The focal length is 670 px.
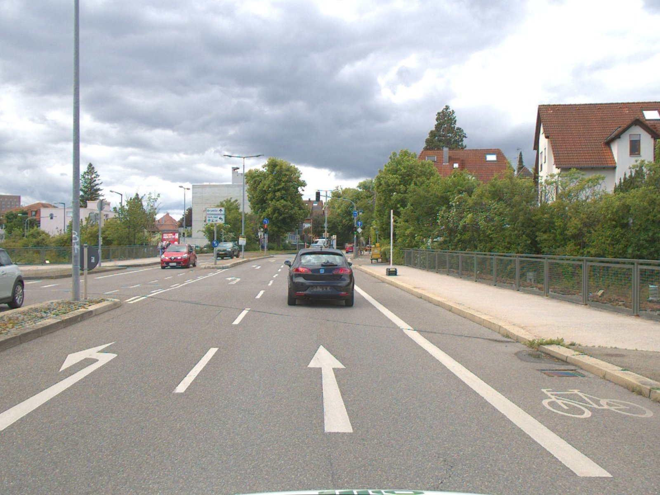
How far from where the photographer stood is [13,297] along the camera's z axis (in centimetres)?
1568

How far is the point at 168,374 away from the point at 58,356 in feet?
6.66

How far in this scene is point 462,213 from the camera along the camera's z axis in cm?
4064

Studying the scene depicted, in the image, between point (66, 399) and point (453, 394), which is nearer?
point (66, 399)

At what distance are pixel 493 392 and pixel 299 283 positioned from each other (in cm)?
952

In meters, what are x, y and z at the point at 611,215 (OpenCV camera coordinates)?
(14.67, -1.57, 34.53)

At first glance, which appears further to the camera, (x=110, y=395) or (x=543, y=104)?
(x=543, y=104)

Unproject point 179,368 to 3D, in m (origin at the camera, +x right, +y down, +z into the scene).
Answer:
(-1.85, 1.41, 8.17)

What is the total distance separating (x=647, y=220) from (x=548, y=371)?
28.8 metres

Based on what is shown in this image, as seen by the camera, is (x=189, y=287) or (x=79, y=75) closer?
(x=79, y=75)

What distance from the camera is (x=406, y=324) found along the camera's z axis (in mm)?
13286

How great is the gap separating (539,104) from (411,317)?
41.2m

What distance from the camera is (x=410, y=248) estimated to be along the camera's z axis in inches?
1717

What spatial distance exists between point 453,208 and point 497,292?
74.0 ft

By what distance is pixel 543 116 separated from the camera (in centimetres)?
4996

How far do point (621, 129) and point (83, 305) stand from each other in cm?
3945

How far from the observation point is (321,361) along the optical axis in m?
8.90

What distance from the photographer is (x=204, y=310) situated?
1531 cm

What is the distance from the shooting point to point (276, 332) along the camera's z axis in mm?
11827

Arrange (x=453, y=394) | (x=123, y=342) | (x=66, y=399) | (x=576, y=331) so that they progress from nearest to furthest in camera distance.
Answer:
1. (x=66, y=399)
2. (x=453, y=394)
3. (x=123, y=342)
4. (x=576, y=331)

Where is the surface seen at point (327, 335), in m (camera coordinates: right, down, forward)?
(-0.05, 1.44, 11.52)

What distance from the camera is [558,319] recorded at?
13.0 metres

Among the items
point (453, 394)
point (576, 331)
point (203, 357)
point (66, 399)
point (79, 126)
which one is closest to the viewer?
point (66, 399)
